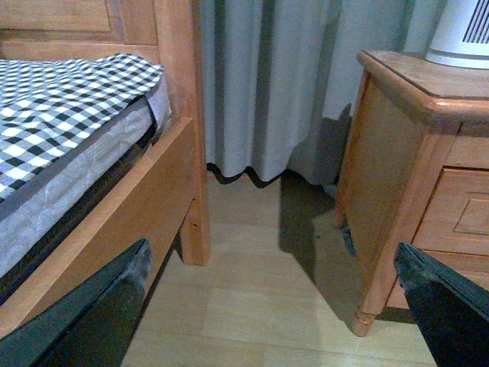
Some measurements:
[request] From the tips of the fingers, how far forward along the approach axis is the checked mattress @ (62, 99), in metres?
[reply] 0.244 metres
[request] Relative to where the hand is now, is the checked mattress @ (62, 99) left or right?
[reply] left
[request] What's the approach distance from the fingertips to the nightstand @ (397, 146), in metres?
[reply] 0.355 metres
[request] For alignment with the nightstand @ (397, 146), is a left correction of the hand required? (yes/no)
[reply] no
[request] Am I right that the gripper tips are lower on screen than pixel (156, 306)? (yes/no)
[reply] no
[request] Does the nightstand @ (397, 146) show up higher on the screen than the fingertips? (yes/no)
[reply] yes
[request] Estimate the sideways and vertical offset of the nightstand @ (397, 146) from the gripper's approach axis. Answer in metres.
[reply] right by 0.226 metres / down by 0.107 metres
